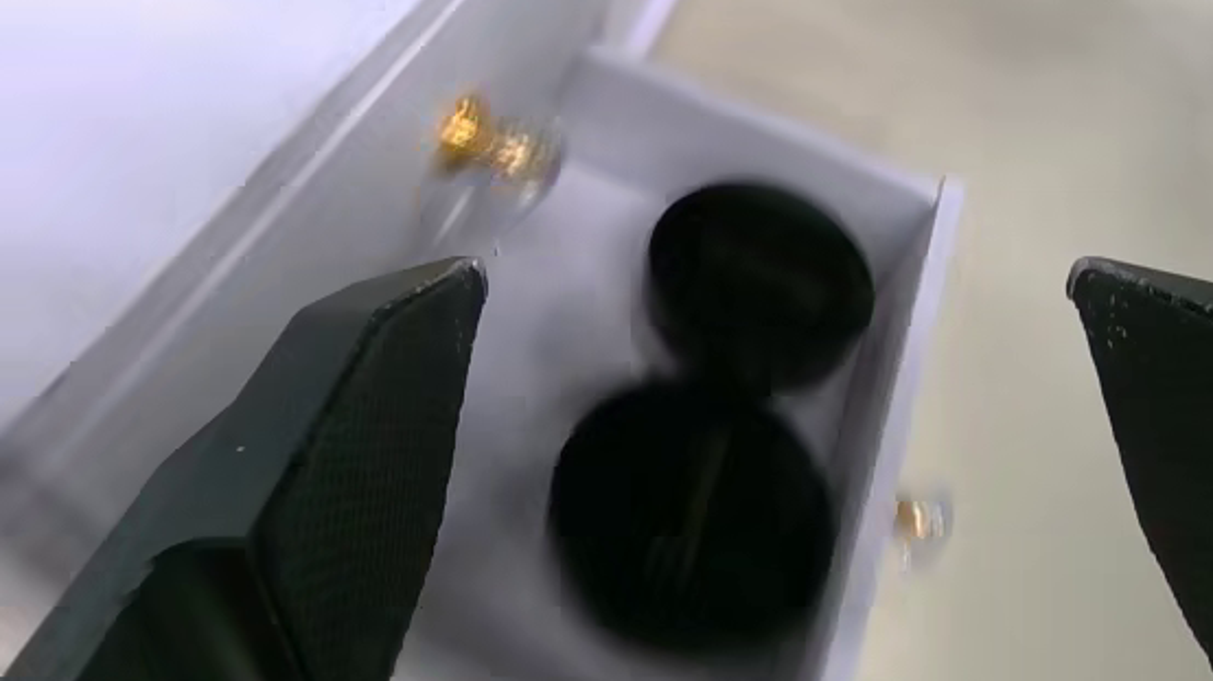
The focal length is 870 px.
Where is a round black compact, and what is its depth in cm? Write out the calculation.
Position in the image: (760, 292)
Edges: (650, 237), (858, 334)
Size in the image = sqrt((858 - 650)^2 + (334 - 237)^2) = 230 px
Physical size ≈ 5.2 cm
Depth = focal length * physical size / size in the image = 870 * 5.2 / 230 = 19.7 cm
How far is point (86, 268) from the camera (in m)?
0.088
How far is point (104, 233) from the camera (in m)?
0.091
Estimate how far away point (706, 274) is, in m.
0.194
